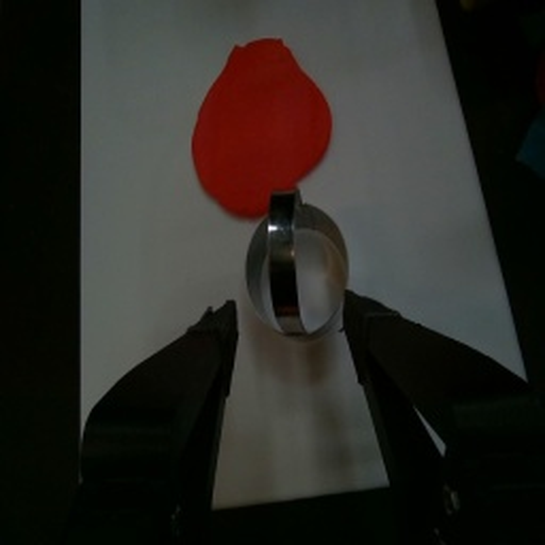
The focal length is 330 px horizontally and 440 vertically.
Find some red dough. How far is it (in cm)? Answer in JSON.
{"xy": [265, 124], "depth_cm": 23.3}
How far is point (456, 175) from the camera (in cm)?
20.8
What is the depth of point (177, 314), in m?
0.233
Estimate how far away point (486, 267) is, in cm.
19.4
